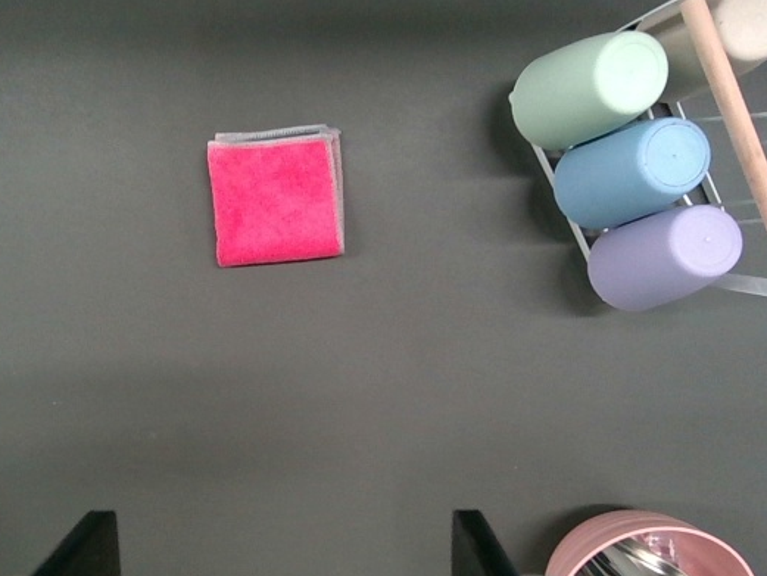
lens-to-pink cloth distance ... 21 in.
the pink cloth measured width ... 5 in.
